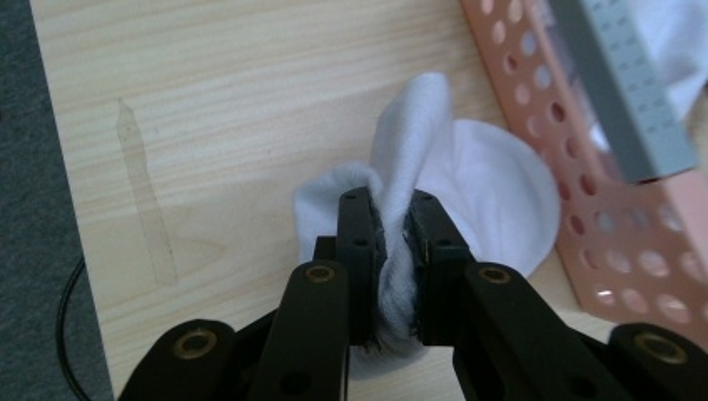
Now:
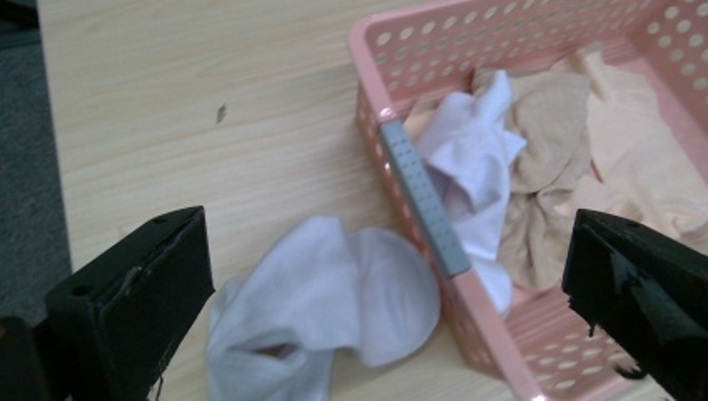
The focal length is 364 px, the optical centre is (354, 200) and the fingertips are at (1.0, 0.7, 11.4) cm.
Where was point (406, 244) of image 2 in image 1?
[517, 143]
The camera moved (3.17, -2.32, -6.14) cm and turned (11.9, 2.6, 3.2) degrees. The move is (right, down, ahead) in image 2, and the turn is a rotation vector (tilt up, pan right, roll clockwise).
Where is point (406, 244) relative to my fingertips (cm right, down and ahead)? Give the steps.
Same point in image 1: (517, 143)
Lens distortion: small
With the camera's turn undone = (517, 143) rotated by (-11.9, -2.6, -3.2) degrees = (494, 211)
Parallax in x = 494 - 406 = 88 px
Pixels from centre = 494 - 354 = 140 px
Depth = (focal length · move right - pixels from centre · move ahead) / parallax = (364 · 3.17 - 140 · (-6.14)) / 88 = (1153.88 - (-859.6)) / 88 = 2013.48 / 88 = 22.9 cm
Right of the camera = (x - centre x) · depth / focal length = (406 - 354) · 22.9 / 364 = 3.3 cm
Down from the camera = (y - centre y) · depth / focal length = (244 - 200) · 22.9 / 364 = 2.8 cm
From the fingertips = (right, down, depth) - fingertips = (3.3, 2.8, 22.9) - (1.0, 0.7, 11.4) = (2.3, 2.1, 11.5) cm
If I closed now, would that point be between the fingertips? no
